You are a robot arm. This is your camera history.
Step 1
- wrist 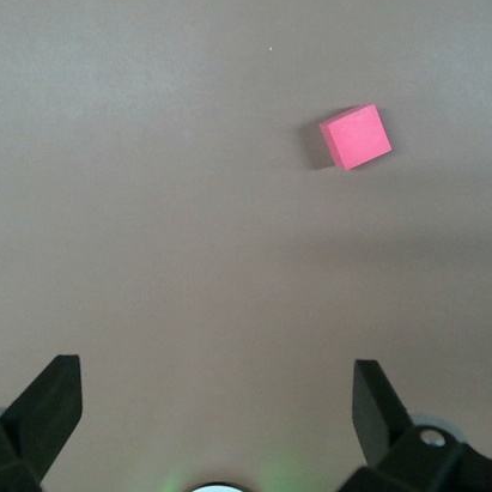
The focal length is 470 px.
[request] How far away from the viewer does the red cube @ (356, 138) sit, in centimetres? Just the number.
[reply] 54
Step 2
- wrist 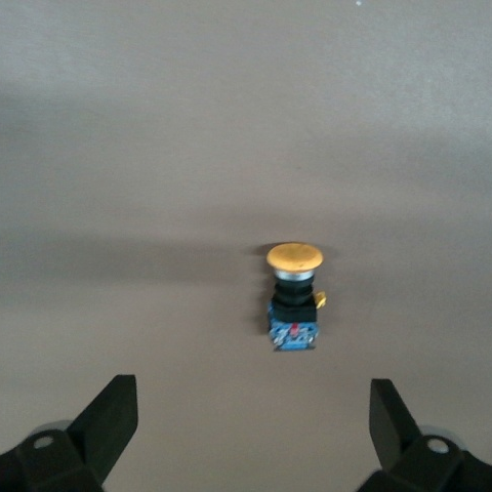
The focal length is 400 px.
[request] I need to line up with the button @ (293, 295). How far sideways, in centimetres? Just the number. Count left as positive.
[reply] -2
